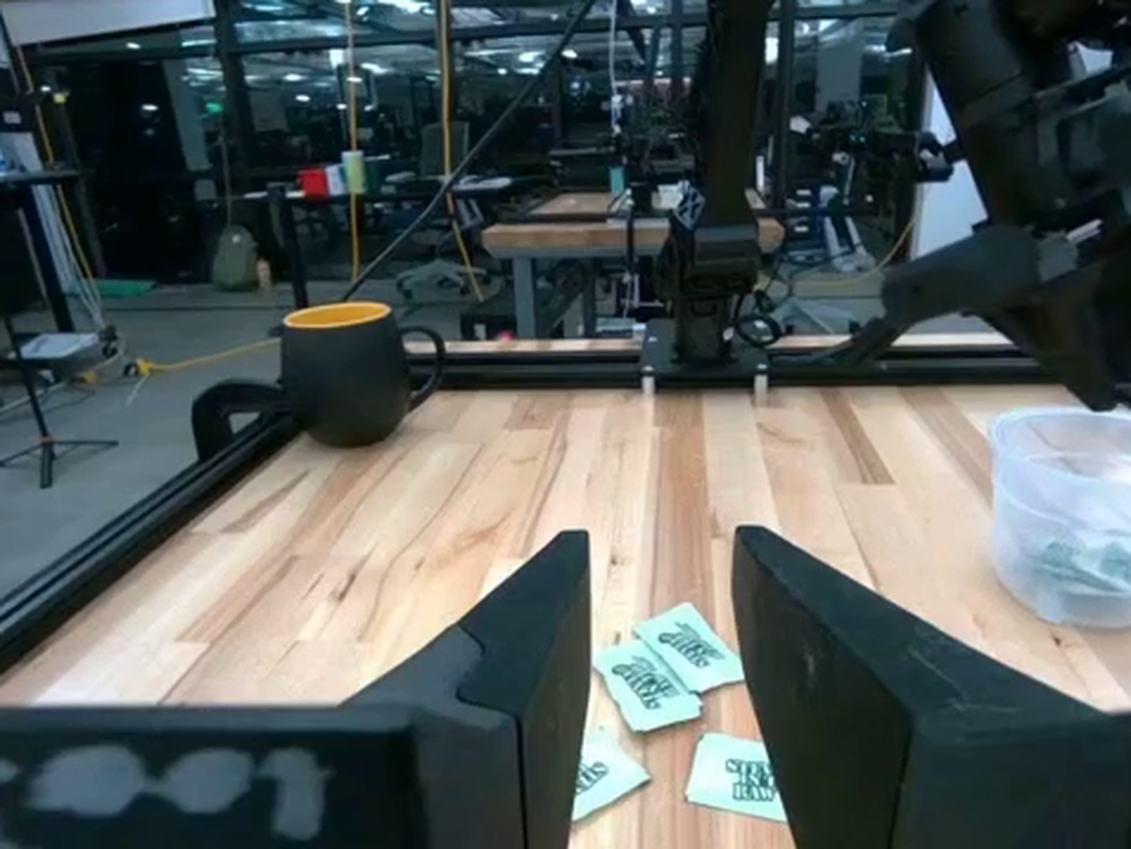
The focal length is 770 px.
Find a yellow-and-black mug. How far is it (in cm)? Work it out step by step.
Pixel: (352, 399)
Opposite edges: (362, 302), (362, 444)
Apparent size = 444 - 302 = 142 px
Real size ≈ 12.1 cm
Distance from the camera = focal length × real size / apparent size = 770 × 12.1 / 142 = 65.6 cm
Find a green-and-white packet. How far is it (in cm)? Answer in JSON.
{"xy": [679, 634], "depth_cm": 38.8}
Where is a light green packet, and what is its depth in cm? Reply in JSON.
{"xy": [610, 774], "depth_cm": 30.5}
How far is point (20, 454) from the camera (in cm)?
283.7
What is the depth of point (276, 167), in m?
4.215
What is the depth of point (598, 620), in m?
0.406
